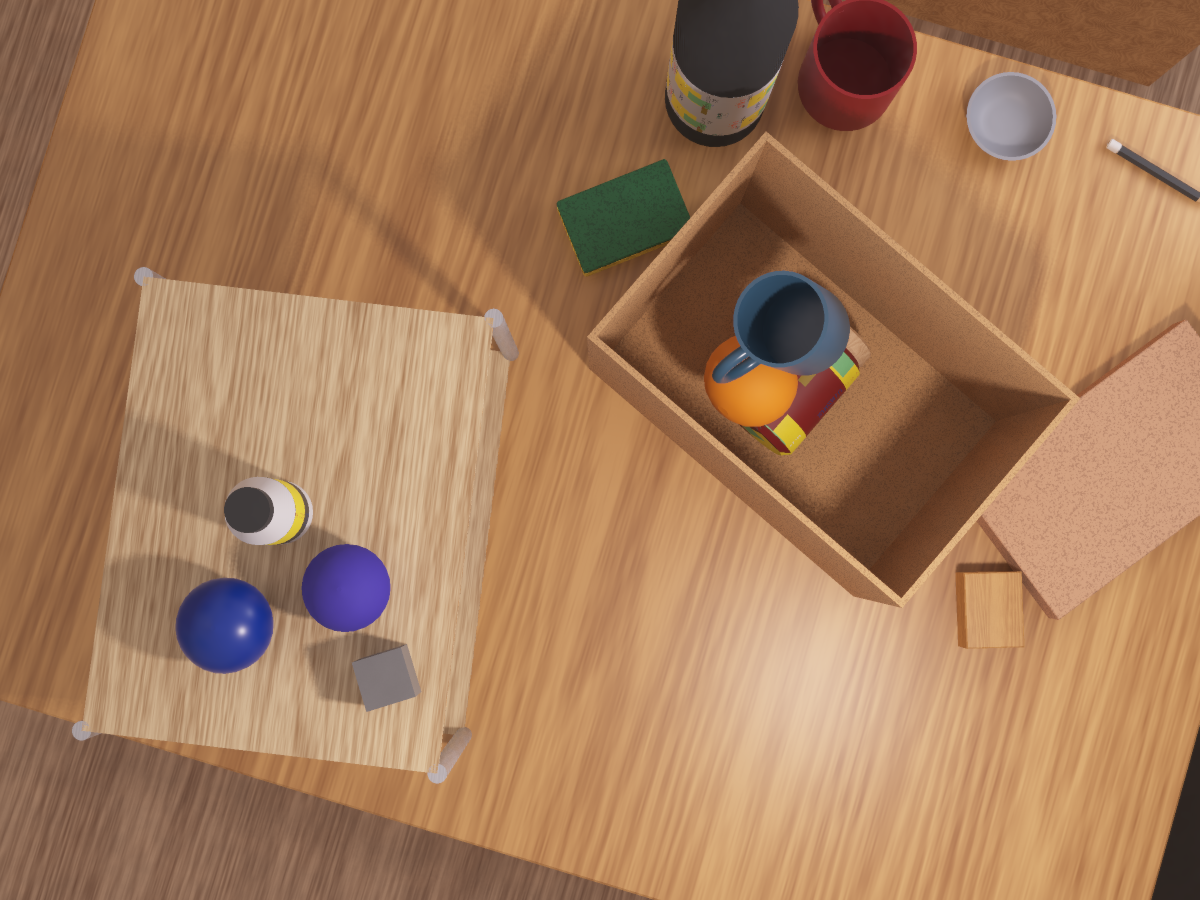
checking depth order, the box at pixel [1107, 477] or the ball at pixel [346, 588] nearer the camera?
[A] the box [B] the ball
[B] the ball
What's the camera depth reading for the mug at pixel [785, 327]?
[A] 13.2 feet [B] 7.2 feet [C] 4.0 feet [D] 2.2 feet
[C] 4.0 feet
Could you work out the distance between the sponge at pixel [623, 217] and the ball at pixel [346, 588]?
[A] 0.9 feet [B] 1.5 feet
[B] 1.5 feet
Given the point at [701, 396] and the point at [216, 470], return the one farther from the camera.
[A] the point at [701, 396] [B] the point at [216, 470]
[A] the point at [701, 396]
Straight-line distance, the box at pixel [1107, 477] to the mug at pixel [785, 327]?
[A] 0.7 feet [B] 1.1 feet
[B] 1.1 feet
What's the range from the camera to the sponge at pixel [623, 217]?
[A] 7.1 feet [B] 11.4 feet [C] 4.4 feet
[C] 4.4 feet
